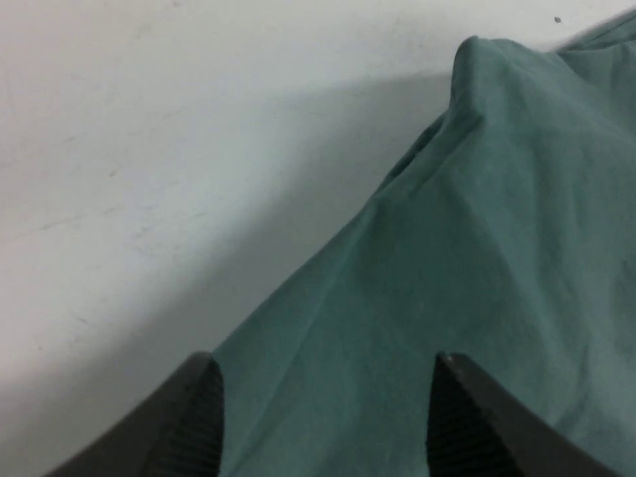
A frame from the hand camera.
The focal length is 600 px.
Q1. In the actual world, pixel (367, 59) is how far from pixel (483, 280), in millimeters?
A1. 108 mm

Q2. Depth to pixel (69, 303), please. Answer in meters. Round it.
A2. 0.21 m

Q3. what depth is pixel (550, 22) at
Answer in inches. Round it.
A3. 12 in

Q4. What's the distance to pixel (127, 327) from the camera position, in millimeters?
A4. 216 mm

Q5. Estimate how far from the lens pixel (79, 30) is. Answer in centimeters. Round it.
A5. 23 cm

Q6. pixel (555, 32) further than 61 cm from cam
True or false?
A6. False

